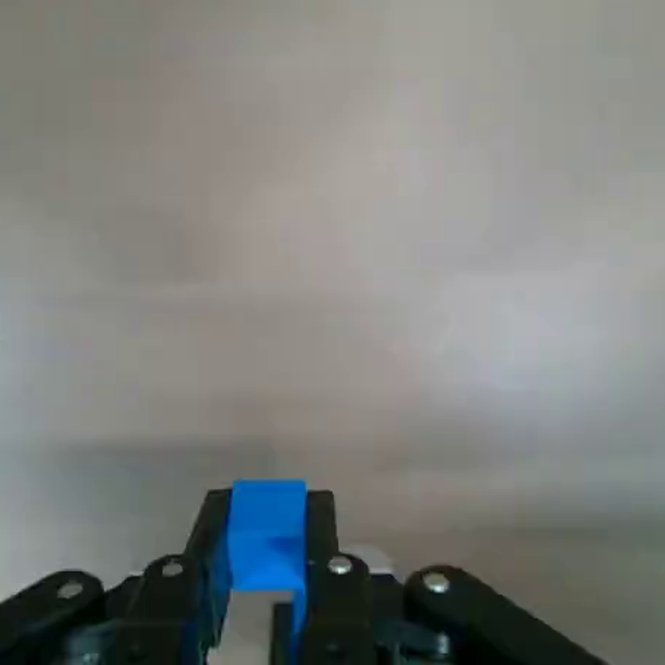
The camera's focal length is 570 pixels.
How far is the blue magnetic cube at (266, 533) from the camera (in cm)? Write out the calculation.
Real span ≈ 2.5 cm
Edge pixels: (266, 589), (267, 480)
Span in pixels = √((267 - 266)² + (589 - 480)²) = 109 px
Distance from the camera = focal length × real span / span in pixels = 570 × 2.5 / 109 = 13.1 cm
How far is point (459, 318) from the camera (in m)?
0.22
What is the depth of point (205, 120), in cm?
19.0
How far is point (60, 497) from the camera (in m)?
0.25
